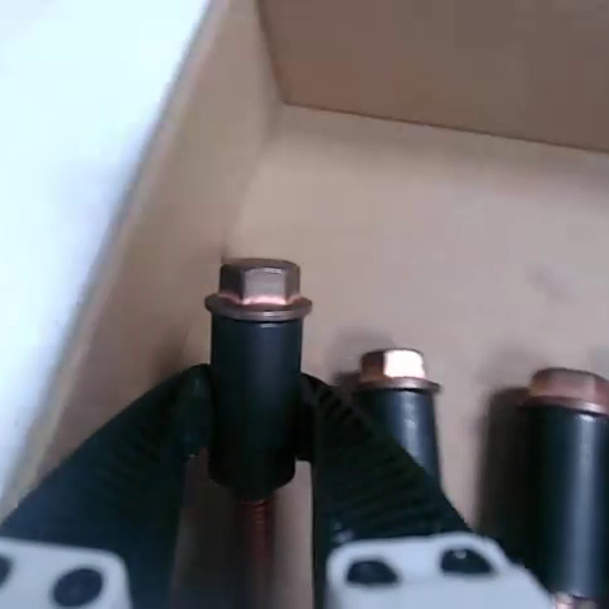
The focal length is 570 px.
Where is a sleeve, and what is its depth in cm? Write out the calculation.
Location: (251, 382)
Opposite edges: (258, 259), (258, 500)
Apparent size = 500 - 259 = 241 px
Physical size ≈ 5.1 cm
Depth = focal length · physical size / apparent size = 570 · 5.1 / 241 = 12.1 cm
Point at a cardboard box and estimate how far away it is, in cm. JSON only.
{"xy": [464, 76], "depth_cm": 14.9}
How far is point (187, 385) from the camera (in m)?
0.121
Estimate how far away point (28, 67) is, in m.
0.219
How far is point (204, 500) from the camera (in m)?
0.145
